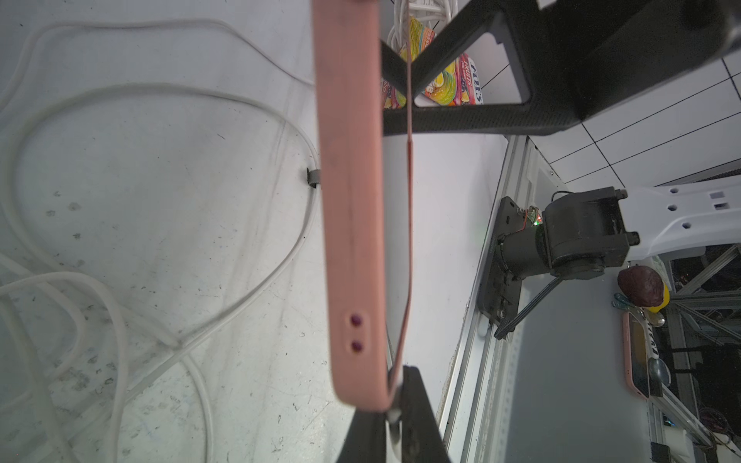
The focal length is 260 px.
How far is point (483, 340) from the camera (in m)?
0.33
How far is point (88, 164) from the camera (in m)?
0.17
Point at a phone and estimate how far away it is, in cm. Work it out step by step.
Location: (634, 330)
Edge pixels: (634, 315), (637, 394)
Span in the image = √((637 − 634)² + (394 − 315)²) = 79 px
Actual span ≈ 15.9 cm
Depth = focal length × actual span ÷ span in the image = 260 × 15.9 ÷ 79 = 52.3 cm
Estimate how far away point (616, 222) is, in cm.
27.3
